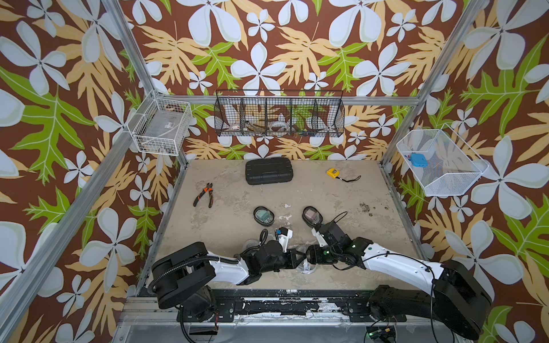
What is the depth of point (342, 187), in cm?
111.7
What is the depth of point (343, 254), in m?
0.641
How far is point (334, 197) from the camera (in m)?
1.087
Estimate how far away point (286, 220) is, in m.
0.995
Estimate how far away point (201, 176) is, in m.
1.171
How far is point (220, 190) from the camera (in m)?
1.101
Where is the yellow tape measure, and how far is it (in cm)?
(334, 173), 115.9 cm
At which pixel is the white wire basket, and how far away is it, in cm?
(161, 125), 87.3 cm
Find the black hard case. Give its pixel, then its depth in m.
(270, 170), 1.120 m
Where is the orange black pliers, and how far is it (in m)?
(209, 188), 1.094 m
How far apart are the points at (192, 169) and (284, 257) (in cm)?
77.2
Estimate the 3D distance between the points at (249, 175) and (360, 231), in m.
0.603
